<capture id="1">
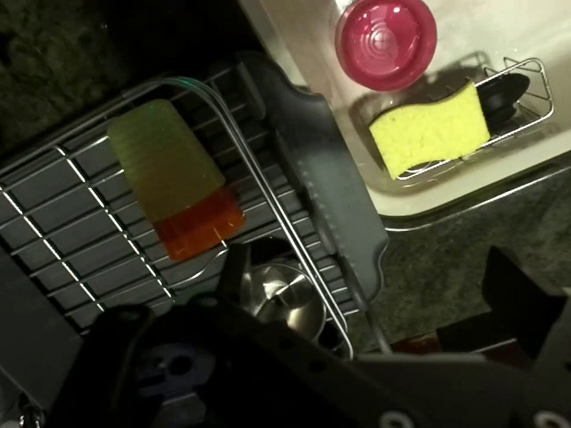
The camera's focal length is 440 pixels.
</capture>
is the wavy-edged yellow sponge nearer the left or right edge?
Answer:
right
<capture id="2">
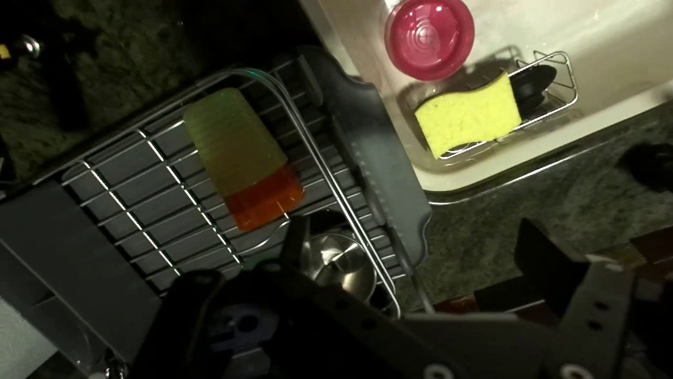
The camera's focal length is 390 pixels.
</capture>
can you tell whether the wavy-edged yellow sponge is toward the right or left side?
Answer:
right
